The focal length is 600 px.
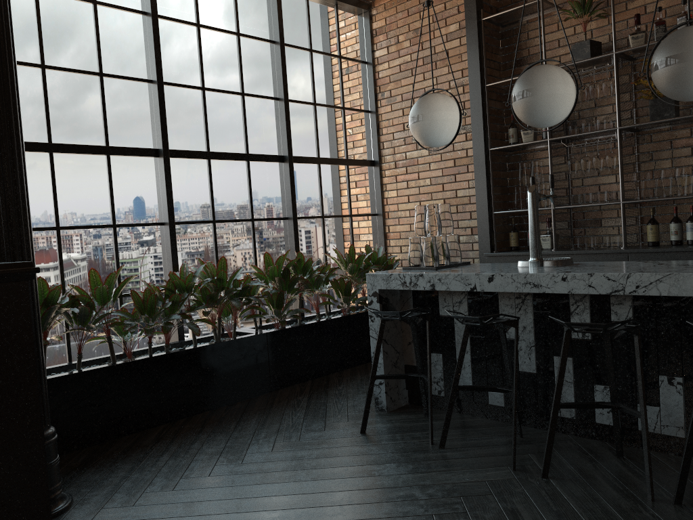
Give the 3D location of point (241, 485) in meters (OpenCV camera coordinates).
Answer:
(-0.50, 1.08, 2.87)

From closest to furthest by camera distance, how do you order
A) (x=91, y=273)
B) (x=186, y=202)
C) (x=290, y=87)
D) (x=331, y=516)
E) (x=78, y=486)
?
(x=331, y=516), (x=78, y=486), (x=91, y=273), (x=186, y=202), (x=290, y=87)

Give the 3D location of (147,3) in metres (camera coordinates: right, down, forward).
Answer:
(-1.48, -1.92, 4.48)

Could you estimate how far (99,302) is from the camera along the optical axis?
12.3 feet

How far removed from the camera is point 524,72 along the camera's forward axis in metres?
3.29

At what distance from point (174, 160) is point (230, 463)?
248 centimetres

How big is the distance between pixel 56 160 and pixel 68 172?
0.34ft

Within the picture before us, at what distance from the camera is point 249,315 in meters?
4.69

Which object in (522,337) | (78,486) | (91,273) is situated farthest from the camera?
(91,273)

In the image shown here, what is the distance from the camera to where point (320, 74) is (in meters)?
5.78

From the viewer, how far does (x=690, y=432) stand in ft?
7.89

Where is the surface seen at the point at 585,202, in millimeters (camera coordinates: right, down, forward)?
(1961, -469, 4919)

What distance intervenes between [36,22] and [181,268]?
1.88 meters

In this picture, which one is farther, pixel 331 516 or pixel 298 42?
pixel 298 42

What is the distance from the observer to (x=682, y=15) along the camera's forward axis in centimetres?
435

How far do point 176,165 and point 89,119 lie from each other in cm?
72

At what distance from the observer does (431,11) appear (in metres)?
5.67

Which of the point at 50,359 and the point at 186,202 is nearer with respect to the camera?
the point at 50,359

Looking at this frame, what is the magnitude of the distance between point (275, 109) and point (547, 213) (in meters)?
2.64

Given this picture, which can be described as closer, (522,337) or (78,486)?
(78,486)

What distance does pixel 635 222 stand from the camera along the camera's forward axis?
4926 millimetres

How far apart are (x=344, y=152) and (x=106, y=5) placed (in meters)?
2.51

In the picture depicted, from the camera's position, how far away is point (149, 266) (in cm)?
450
